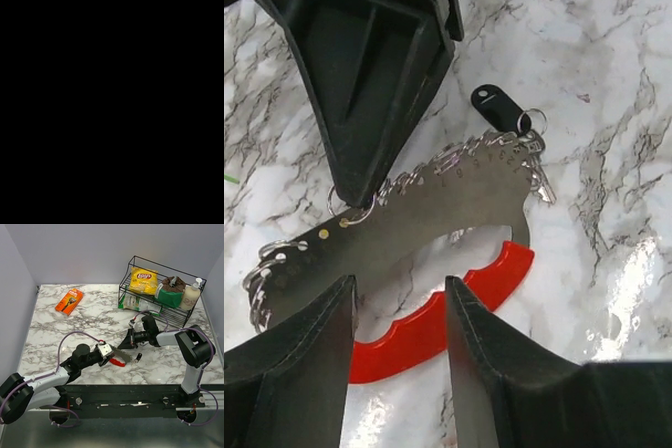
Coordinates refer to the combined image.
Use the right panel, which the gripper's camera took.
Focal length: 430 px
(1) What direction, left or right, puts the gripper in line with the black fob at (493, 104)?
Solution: right
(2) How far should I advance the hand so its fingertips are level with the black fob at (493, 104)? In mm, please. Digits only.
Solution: 163
